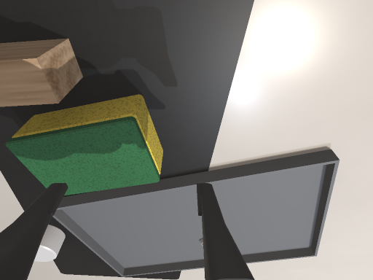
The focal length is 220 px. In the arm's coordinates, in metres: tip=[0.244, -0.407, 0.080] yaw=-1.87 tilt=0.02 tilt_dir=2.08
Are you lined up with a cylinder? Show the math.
Cylinder: pixel (50, 244)
Where the gripper would land: (140, 150)
Offset right in the image ≈ -0.131 m
Offset up in the image ≈ -0.164 m
Image right, in the arm's axes = (cos(yaw), sin(yaw)) = (cos(-1.87), sin(-1.87)) = (-0.295, -0.956)
Image up, in the arm's axes = (-sin(yaw), cos(yaw)) = (0.956, -0.295)
Move = offset right × image right + offset up × image up = -0.131 × (-0.295, -0.956) + (-0.164) × (0.956, -0.295) = (-0.118, 0.174) m
Target = tip + move = (0.244, -0.407) + (-0.118, 0.174) = (0.126, -0.233) m
Length of the move = √((-0.118)² + 0.174²) = 0.210 m
Lined up (within 0.02 m)? 0.210 ≥ 0.02, so no
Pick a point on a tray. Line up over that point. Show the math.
Tray: pixel (175, 226)
Where the gripper would land: (140, 150)
Offset right in the image ≈ 0.018 m
Offset up in the image ≈ -0.154 m
Image right, in the arm's axes = (cos(yaw), sin(yaw)) = (cos(-1.87), sin(-1.87)) = (-0.295, -0.956)
Image up, in the arm's axes = (-sin(yaw), cos(yaw)) = (0.956, -0.295)
Move = offset right × image right + offset up × image up = 0.018 × (-0.295, -0.956) + (-0.154) × (0.956, -0.295) = (-0.153, 0.028) m
Target = tip + move = (0.244, -0.407) + (-0.153, 0.028) = (0.091, -0.379) m
Length of the move = √((-0.153)² + 0.028²) = 0.156 m
Lined up to begin with (within 0.02 m)? 0.156 ≥ 0.02, so no
